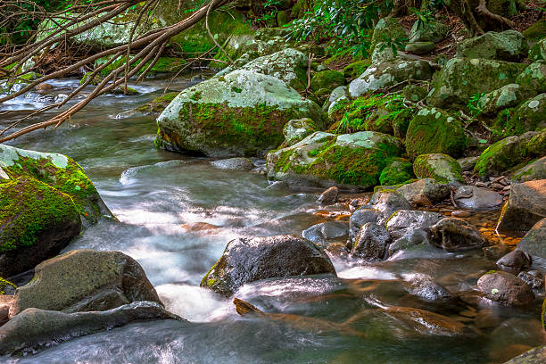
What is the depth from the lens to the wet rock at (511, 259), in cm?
355.1
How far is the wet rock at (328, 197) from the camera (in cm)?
560.5
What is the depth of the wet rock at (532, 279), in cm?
329.9
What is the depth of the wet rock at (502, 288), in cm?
318.2
